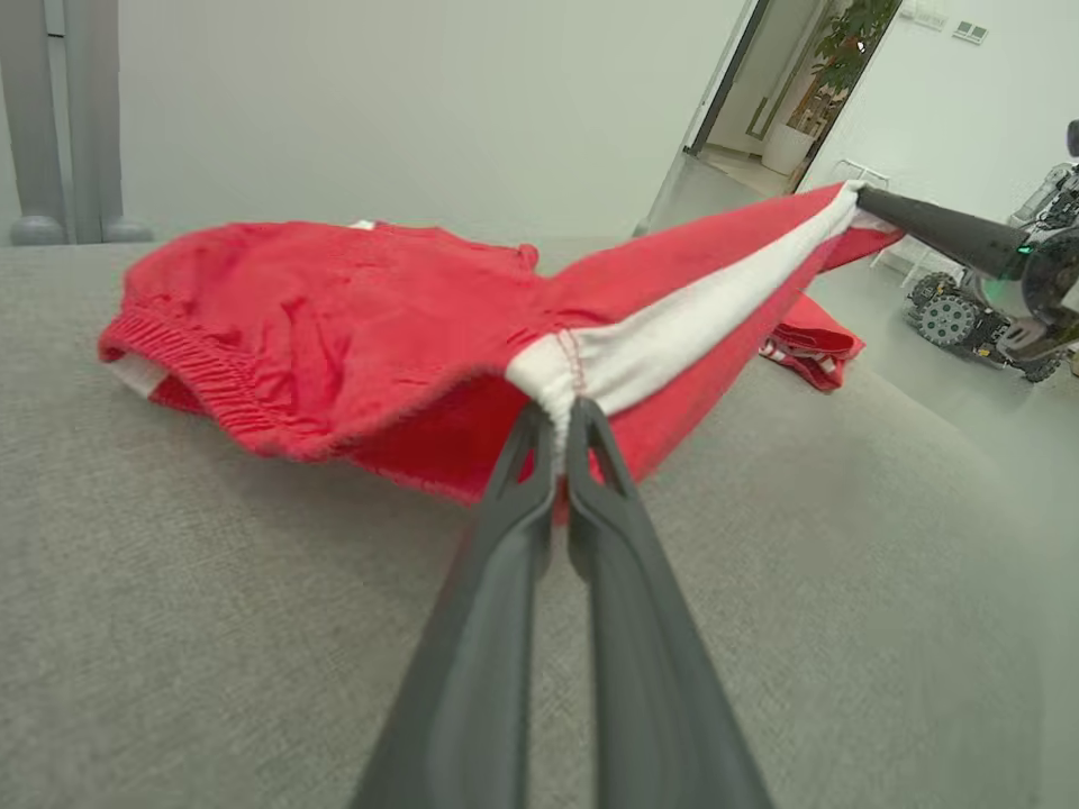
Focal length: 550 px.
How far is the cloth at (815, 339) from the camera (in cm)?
43.2
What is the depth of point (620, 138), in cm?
96.7
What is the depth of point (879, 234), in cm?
28.7
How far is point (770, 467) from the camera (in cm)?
30.7
